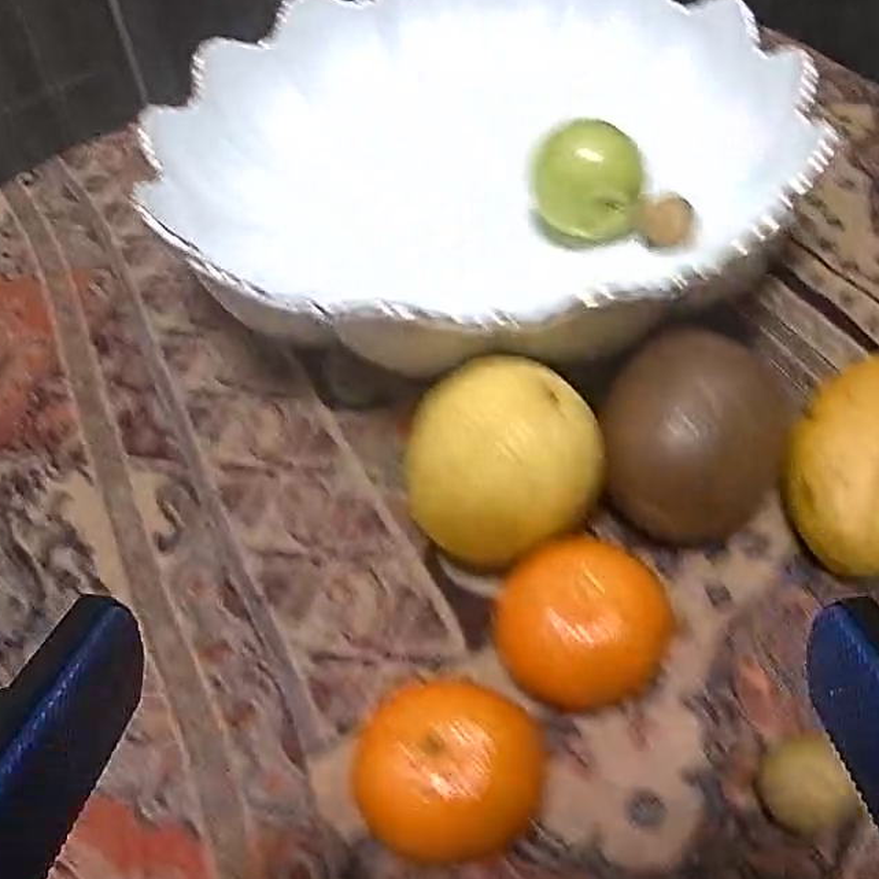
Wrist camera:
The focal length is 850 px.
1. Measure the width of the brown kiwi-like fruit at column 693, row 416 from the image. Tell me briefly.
Around 5.6 cm across.
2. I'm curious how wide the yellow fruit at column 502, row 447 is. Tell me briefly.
5.7 cm wide.
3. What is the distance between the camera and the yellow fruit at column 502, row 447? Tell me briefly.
Approximately 22.1 cm.
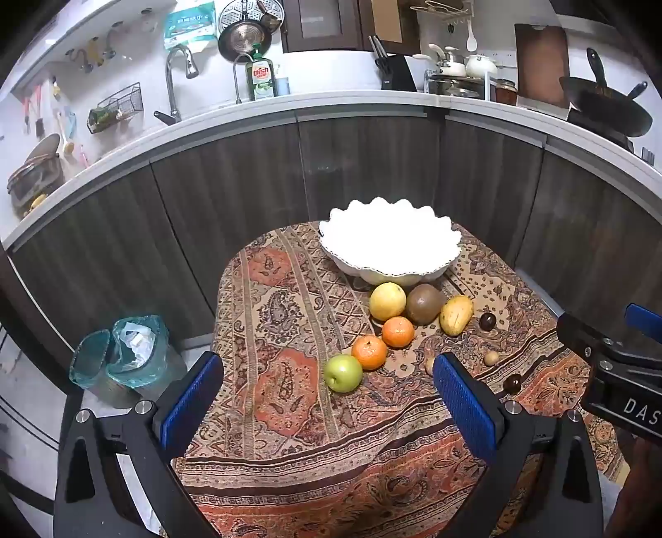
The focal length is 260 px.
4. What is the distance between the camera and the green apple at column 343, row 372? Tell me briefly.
Approximately 28.6 cm.
